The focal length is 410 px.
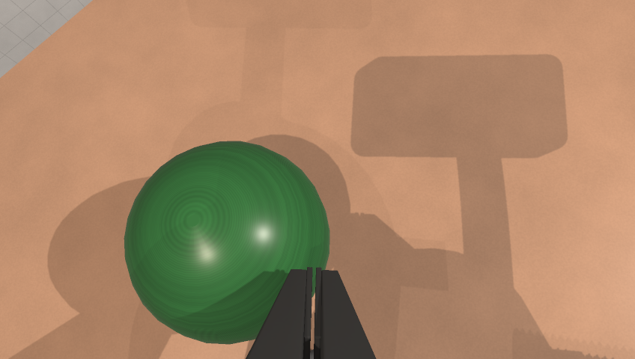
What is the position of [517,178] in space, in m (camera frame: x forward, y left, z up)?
(0.170, -0.082, 0.000)

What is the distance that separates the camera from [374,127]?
183 mm

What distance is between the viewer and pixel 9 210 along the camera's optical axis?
0.192 m

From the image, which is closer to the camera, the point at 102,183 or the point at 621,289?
the point at 621,289

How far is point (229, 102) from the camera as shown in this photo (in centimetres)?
19.5

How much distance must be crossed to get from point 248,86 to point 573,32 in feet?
0.491

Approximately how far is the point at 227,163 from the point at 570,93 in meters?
0.150

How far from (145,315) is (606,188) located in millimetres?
193

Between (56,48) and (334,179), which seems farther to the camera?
(56,48)

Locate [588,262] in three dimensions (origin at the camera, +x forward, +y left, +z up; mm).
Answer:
(157, -103, -31)

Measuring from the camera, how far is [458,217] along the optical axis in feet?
0.550

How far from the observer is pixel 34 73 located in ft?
0.698

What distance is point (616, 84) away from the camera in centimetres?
17.6

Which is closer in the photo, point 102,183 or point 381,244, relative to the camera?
point 381,244

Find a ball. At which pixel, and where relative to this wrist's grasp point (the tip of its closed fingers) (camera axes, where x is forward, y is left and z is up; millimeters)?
[222, 238], offset (0, 24, 12)

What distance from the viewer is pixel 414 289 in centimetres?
16.2

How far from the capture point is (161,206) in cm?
11.4

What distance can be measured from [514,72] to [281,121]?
0.346 feet
